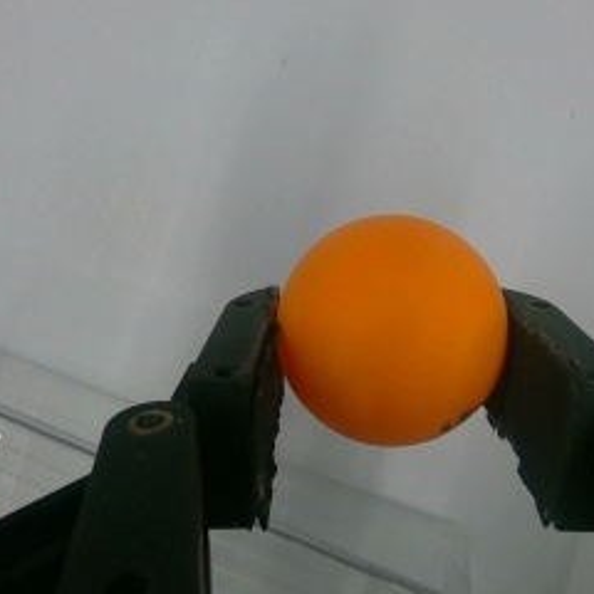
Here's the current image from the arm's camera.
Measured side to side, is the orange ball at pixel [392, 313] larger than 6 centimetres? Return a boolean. False
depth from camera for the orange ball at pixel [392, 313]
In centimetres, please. The camera is 7.5 centimetres from the orange ball at pixel [392, 313].
